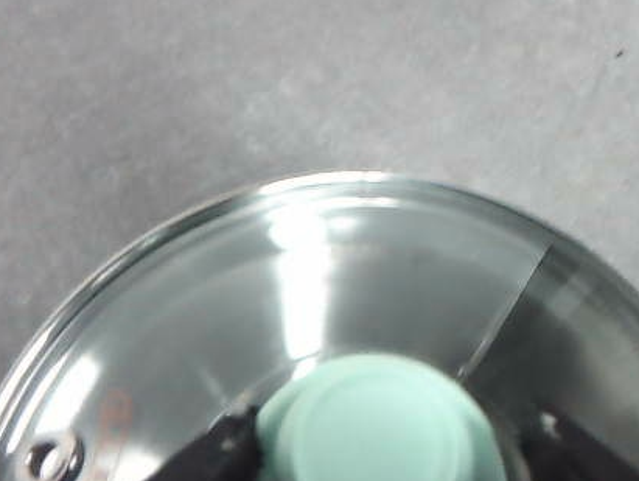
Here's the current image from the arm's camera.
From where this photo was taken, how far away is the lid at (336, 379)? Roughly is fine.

It's roughly 11 cm from the lens.

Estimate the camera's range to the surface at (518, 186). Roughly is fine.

35 cm from the camera.

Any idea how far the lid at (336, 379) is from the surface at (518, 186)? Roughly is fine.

roughly 26 cm

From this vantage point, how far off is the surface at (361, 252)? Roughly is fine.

Somewhere near 18 cm.

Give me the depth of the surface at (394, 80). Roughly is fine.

39 cm.

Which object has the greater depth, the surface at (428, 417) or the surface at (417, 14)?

The surface at (417, 14) is the more distant one.

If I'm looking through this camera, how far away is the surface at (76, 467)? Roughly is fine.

Roughly 15 cm.

